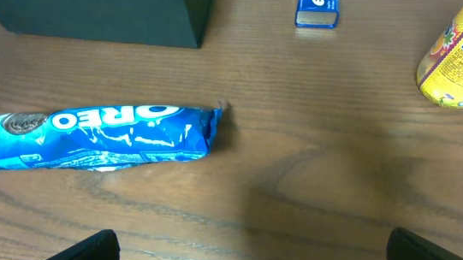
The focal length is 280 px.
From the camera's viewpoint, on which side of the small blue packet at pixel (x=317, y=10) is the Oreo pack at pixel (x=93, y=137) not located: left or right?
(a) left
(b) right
(b) right
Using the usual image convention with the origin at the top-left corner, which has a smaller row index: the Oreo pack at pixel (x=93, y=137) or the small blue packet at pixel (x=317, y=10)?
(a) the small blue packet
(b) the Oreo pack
(a) the small blue packet
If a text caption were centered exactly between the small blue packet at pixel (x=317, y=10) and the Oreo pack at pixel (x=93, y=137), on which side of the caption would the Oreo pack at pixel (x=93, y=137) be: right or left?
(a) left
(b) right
(a) left
